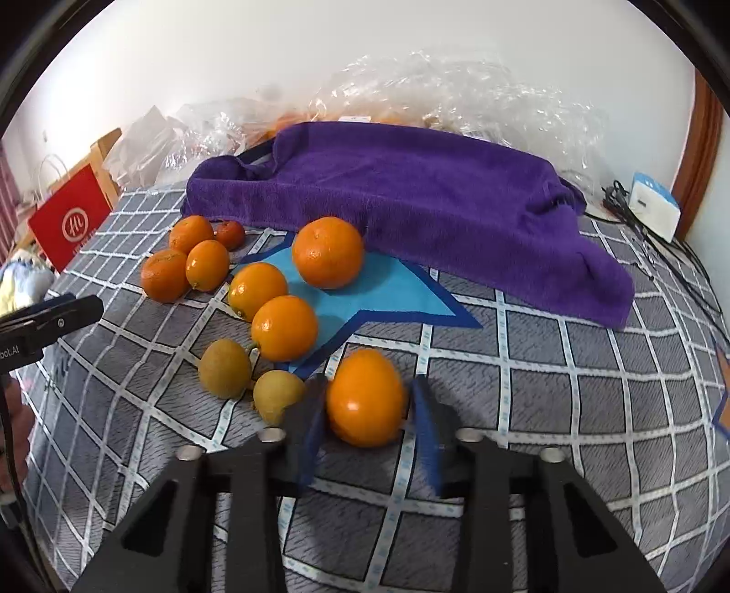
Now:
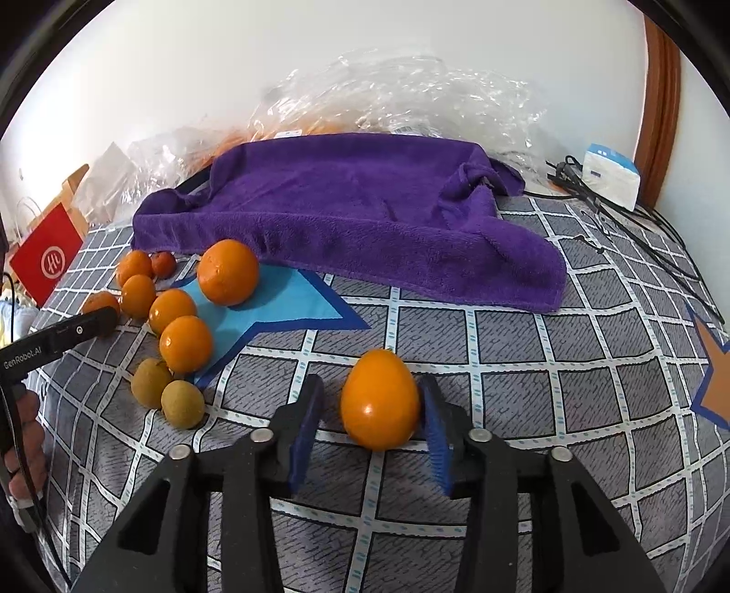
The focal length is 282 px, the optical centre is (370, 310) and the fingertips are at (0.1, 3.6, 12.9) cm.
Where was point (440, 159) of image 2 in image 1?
[512, 169]
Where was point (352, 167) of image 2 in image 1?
[428, 163]
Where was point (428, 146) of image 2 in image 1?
[502, 154]
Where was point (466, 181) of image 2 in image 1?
[550, 197]
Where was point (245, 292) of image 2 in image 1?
[350, 276]
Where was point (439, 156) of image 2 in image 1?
[512, 166]
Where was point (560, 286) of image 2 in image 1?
[627, 307]
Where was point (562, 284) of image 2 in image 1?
[628, 306]
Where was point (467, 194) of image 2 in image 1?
[548, 210]
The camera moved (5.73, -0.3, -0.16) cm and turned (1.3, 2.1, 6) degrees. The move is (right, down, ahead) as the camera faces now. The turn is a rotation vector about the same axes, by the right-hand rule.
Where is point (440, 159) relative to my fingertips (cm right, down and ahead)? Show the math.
Same point in image 1: (512, 169)
Lens distortion: too large to triangulate
Depth ≈ 26.9 cm
Right of the camera ≈ 7.6 cm
Down from the camera ≈ -16.5 cm
Offset = (right, down, depth) - fingertips = (7.6, -16.5, 26.9) - (0.1, 3.6, 12.9) = (7.5, -20.1, 14.0) cm
Is that point where the fingertips would close? no
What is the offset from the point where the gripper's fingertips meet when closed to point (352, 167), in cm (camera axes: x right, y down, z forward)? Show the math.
Same point in image 1: (428, 163)
Lens distortion: too large to triangulate
Depth ≈ 28.9 cm
Right of the camera ≈ -2.0 cm
Down from the camera ≈ -16.3 cm
Offset = (right, down, depth) - fingertips = (-2.0, -16.3, 28.9) - (0.1, 3.6, 12.9) = (-2.1, -19.9, 16.0) cm
Is that point where the fingertips would close? no
